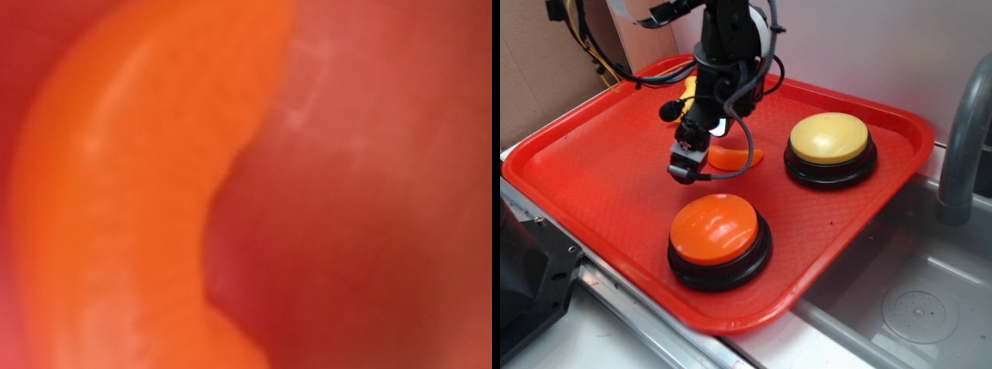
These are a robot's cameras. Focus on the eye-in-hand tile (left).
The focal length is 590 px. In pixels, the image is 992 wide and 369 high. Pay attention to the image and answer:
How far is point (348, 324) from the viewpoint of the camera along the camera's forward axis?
92 mm

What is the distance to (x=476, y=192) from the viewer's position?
0.316 feet

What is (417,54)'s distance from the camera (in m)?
0.090

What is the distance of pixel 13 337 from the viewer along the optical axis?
7.6 cm

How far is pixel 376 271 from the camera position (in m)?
0.093

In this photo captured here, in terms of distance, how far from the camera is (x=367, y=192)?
9.1 centimetres

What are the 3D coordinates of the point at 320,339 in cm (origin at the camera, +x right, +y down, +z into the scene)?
(1.2, 2.3, 9.1)

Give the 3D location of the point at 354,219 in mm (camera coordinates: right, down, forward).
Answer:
(16, 5, 91)

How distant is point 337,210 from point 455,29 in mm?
29

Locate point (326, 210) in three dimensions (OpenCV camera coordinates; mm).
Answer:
(12, 4, 89)

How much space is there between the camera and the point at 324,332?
0.091 metres

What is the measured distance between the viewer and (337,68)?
87mm

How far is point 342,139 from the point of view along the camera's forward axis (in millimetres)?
89
